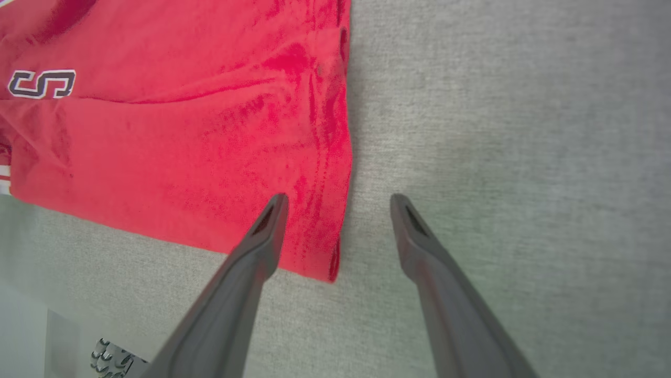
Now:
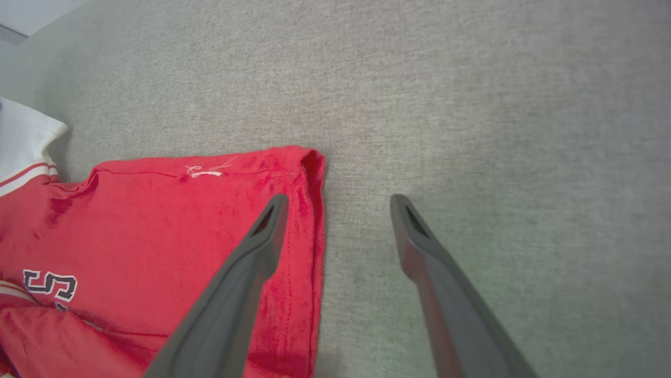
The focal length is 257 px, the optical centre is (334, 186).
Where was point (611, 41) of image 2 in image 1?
out of view
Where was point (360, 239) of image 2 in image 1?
[389, 70]
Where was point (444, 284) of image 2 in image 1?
on the gripper
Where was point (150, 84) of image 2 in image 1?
out of view
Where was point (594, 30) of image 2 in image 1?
out of view
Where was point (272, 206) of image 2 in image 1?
on the gripper
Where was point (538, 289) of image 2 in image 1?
[574, 104]
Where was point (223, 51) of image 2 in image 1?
out of view
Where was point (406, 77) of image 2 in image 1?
out of view
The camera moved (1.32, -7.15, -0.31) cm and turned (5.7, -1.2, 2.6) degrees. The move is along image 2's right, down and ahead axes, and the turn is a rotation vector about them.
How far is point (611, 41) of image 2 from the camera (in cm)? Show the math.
In image 1: out of view, so can't triangulate
Depth ≈ 11.0 cm
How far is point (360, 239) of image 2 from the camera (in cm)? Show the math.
In image 1: (389, 70)
Lens distortion: small
Corrected for the turn = (389, 70) rotated by (-5.7, 1.2, -2.6) degrees = (388, 97)
Shift in y = 97 - 239 = -142 px
Pixels from centre = 97 - 186 = -89 px
Depth = (focal length · move down - pixels from centre · move ahead) / shift = (257 · (-7.15) - (-89) · (-0.31)) / (-142) = (-1837.55 - 27.59) / (-142) = -1865.14 / (-142) = 13.1 cm
